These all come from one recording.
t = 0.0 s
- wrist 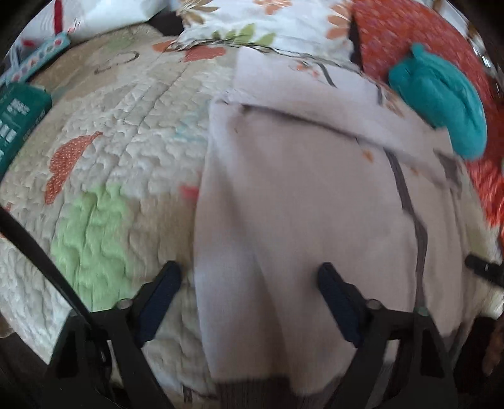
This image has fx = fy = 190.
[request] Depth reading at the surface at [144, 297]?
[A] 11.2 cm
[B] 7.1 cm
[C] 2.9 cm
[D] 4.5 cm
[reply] B
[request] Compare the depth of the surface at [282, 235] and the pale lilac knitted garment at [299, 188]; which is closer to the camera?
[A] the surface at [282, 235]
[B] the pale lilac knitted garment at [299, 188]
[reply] A
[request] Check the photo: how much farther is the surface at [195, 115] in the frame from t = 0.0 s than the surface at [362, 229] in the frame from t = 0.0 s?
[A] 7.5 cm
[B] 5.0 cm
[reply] B
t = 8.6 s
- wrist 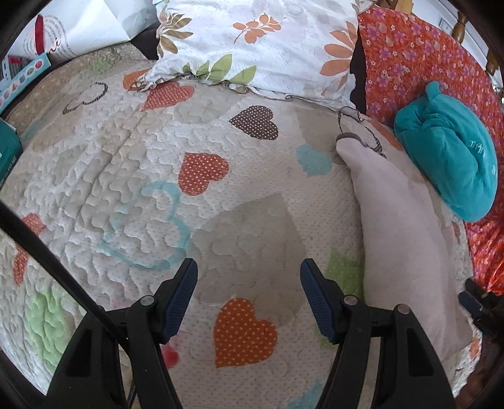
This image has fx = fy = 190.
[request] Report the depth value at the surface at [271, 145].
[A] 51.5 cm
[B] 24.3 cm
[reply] B
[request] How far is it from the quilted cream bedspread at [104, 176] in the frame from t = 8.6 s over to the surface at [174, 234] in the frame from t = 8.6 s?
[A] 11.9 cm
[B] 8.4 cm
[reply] A
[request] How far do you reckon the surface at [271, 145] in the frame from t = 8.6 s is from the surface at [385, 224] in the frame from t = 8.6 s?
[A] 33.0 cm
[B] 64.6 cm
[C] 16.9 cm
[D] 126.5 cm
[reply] C
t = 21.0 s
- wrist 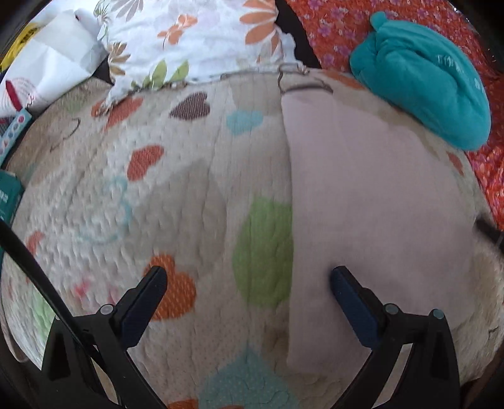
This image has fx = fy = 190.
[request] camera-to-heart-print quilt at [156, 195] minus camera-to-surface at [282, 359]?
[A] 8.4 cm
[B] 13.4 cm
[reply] A
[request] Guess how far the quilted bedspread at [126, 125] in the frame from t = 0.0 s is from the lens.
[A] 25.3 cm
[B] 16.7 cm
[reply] B
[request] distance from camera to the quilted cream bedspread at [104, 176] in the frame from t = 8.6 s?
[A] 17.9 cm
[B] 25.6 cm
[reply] A
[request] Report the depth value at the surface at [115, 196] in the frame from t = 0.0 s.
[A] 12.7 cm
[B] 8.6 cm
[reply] A
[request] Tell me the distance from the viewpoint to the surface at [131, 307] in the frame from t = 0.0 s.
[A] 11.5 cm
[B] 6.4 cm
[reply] B
